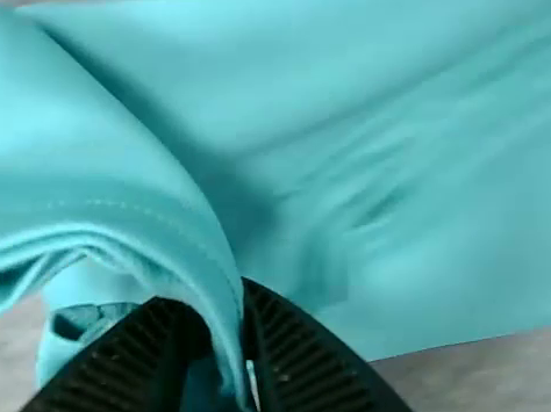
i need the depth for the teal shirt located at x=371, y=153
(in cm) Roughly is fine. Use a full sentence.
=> The teal shirt located at x=371, y=153 is at a depth of 17 centimetres.
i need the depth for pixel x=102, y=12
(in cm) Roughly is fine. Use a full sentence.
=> Pixel x=102, y=12 is at a depth of 16 centimetres.
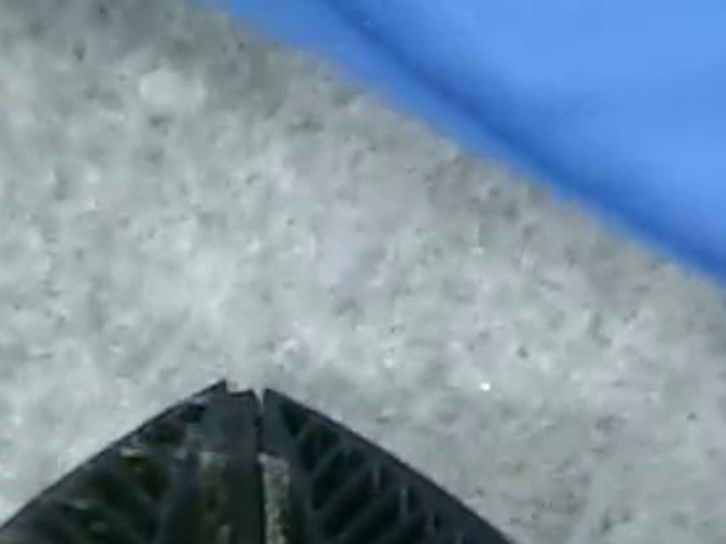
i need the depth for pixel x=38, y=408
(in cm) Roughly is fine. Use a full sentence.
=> Pixel x=38, y=408 is at a depth of 13 centimetres.
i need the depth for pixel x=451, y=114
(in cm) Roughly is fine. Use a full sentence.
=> Pixel x=451, y=114 is at a depth of 12 centimetres.
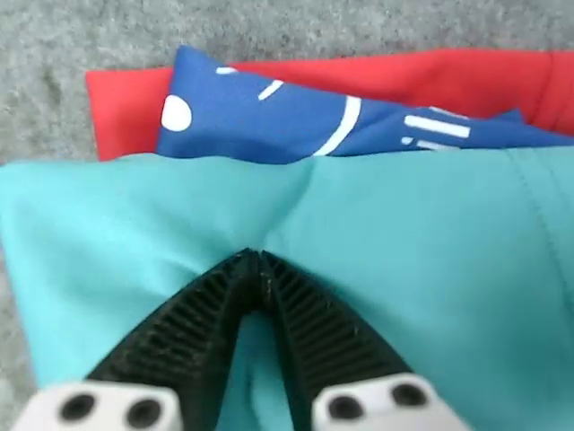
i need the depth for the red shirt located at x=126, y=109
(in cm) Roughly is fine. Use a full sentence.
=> The red shirt located at x=126, y=109 is at a depth of 13 centimetres.
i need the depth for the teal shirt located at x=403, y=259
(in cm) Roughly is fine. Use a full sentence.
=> The teal shirt located at x=403, y=259 is at a depth of 12 centimetres.
